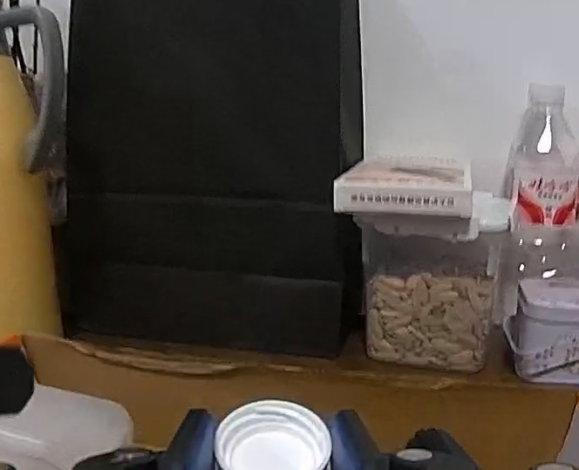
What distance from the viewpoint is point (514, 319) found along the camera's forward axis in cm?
49.7

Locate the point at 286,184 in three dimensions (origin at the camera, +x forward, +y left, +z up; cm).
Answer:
(50.6, 0.2, 3.9)

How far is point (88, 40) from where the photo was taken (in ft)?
1.776

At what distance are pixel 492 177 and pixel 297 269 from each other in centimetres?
20.7

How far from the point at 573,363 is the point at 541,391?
0.592 ft

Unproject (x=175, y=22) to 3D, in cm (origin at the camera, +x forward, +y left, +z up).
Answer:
(51.4, 9.3, 17.7)

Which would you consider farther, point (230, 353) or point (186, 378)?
point (230, 353)

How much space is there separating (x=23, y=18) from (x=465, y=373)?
1.419 ft

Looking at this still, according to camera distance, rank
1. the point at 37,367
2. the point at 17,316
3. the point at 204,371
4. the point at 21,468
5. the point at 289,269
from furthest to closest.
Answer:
the point at 289,269 > the point at 17,316 > the point at 37,367 > the point at 204,371 > the point at 21,468

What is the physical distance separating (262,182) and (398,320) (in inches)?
5.95

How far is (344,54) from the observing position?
19.05 inches

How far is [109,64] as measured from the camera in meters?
0.539

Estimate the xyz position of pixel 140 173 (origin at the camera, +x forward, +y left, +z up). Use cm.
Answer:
(54.4, 12.7, 5.4)

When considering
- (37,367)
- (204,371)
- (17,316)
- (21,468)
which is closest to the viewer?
(21,468)

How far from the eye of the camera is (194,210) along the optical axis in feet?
1.748

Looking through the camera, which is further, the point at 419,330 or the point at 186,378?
the point at 419,330

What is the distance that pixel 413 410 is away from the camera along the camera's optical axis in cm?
31.7

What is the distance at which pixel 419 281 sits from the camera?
0.480 m

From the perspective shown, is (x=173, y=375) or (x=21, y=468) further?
(x=173, y=375)

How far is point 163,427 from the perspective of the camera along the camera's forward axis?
1.180ft

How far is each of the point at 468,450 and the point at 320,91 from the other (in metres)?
0.284

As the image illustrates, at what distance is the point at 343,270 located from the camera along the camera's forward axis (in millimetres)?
506

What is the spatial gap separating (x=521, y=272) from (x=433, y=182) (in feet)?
0.475
